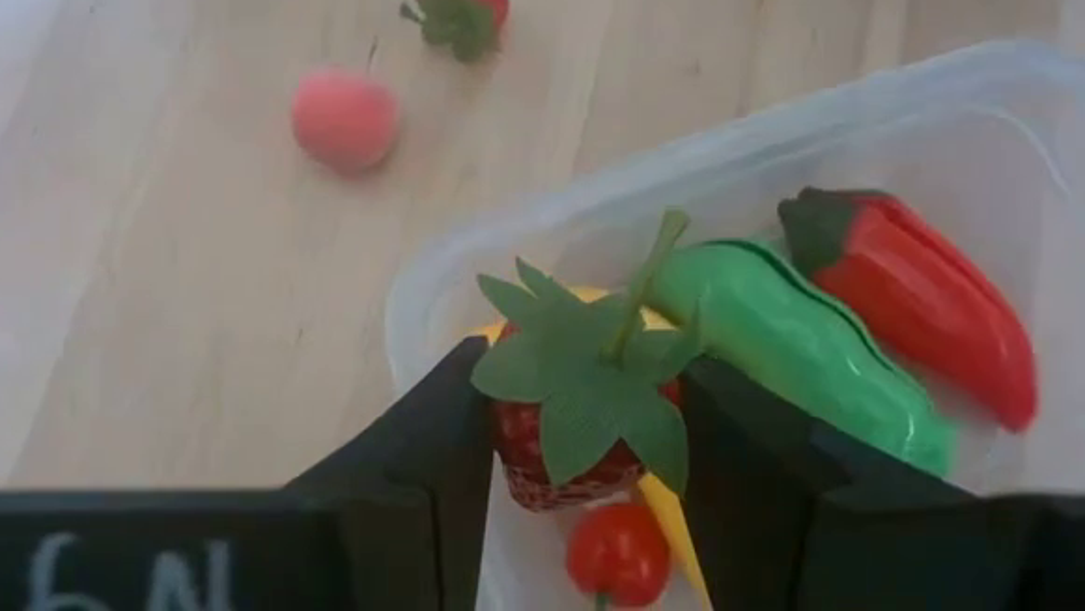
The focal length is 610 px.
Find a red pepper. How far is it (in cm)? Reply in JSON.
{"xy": [921, 303], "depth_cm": 15.1}
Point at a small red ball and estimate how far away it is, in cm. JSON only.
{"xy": [617, 552], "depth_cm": 14.8}
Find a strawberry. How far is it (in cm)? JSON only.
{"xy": [568, 443], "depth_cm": 8.1}
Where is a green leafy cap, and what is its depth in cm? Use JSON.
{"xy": [592, 369], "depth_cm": 8.6}
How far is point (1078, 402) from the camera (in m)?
0.171
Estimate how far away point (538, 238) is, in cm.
18.5
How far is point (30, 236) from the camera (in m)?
0.189
